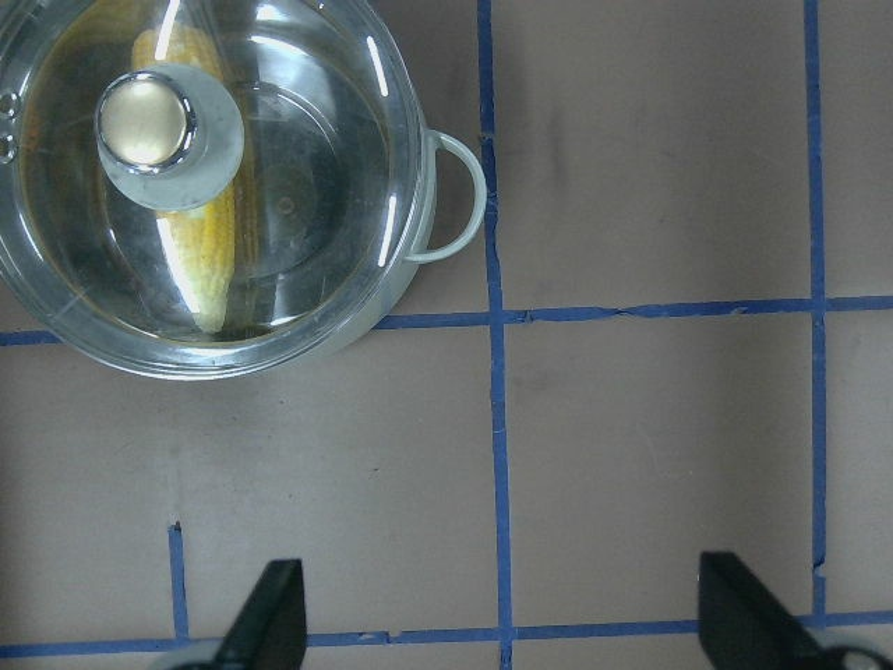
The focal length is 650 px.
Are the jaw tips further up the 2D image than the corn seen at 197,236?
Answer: no
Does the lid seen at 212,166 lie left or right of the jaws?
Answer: left
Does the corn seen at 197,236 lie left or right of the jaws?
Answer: left
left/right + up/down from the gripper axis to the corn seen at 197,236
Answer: 16.1 cm left / 9.0 cm up
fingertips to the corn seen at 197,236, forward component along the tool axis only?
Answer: 23.2 cm
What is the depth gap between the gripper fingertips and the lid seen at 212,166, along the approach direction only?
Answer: 15.1 cm
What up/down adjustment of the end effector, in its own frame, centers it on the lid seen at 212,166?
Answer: 11.9 cm up
